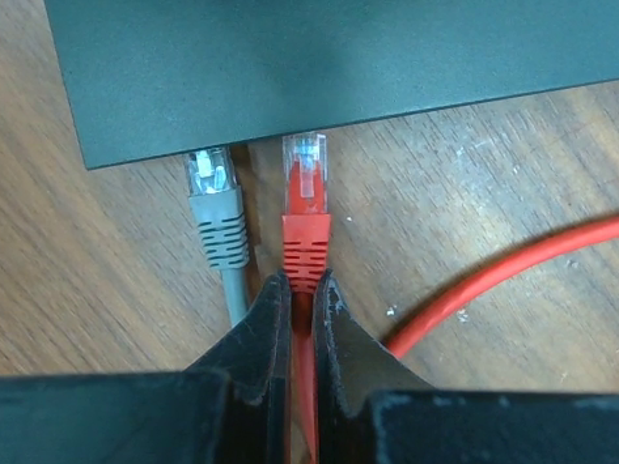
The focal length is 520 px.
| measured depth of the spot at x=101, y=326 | 0.16m |
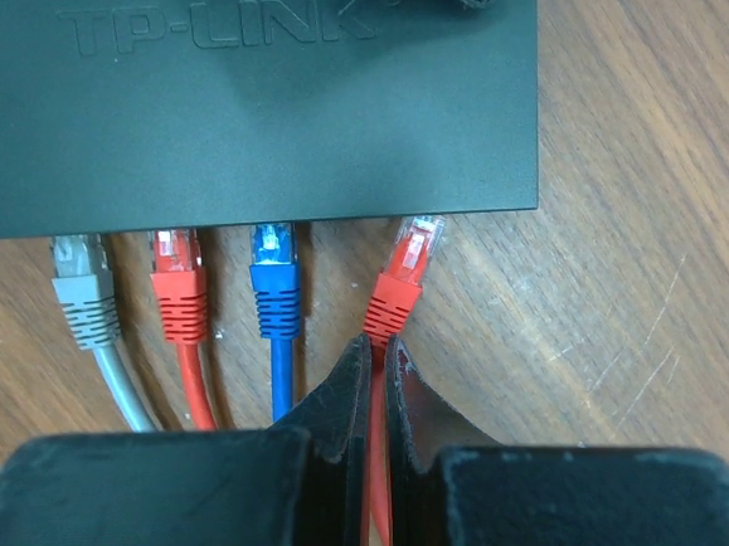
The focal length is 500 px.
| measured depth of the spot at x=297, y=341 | 0.16m |
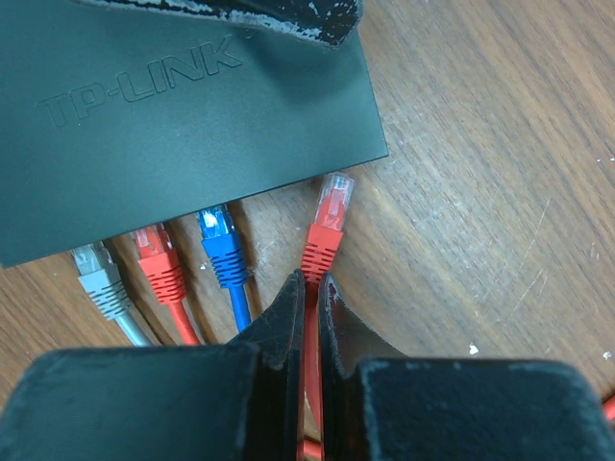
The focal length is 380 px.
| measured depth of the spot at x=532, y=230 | 0.16m |
